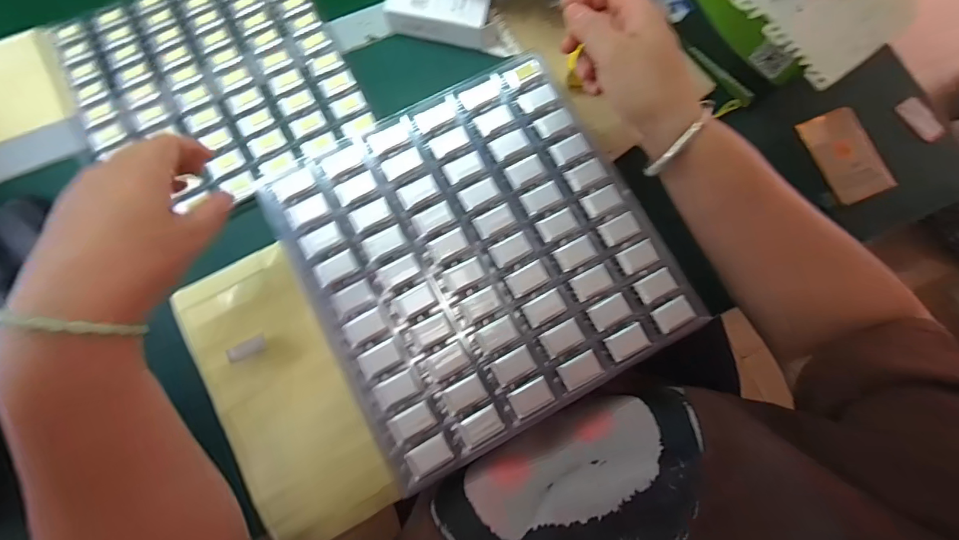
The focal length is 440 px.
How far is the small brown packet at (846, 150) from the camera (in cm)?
42.3
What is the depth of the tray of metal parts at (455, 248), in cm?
34.7
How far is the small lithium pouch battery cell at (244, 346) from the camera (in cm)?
37.7
